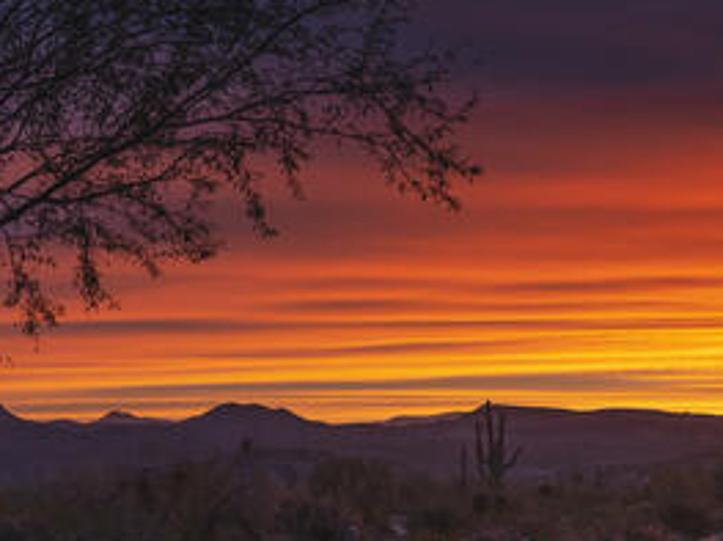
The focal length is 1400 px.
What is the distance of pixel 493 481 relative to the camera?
4630 cm

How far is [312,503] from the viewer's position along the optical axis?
33064 mm

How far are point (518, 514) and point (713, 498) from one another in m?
12.9

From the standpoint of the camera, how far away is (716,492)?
5118 cm

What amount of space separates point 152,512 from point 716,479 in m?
22.1

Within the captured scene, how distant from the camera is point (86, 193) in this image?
42.0 ft

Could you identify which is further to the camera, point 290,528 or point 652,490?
point 652,490

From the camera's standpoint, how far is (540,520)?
33.2 m

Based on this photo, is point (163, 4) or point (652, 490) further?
point (652, 490)

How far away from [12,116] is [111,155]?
87cm

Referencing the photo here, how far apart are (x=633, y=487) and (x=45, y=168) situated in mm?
47803

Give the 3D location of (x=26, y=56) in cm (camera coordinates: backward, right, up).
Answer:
(-1213, -279, 179)

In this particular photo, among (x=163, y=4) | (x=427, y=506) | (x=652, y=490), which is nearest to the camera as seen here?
(x=163, y=4)

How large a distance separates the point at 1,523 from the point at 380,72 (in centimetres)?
2519

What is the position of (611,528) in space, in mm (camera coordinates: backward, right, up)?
(-22828, 4123, -4271)

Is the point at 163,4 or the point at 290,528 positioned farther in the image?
the point at 290,528

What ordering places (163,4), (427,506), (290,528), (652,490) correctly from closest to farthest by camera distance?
(163,4) → (290,528) → (427,506) → (652,490)

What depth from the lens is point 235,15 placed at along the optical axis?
12214 millimetres

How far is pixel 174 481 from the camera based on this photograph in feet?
146

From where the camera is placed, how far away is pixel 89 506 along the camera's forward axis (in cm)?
4338

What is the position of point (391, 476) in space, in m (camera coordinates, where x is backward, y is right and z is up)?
(-52.31, 1.14, -7.68)

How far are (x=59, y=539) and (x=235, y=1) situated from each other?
23564 mm

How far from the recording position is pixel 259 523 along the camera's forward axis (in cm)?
3861
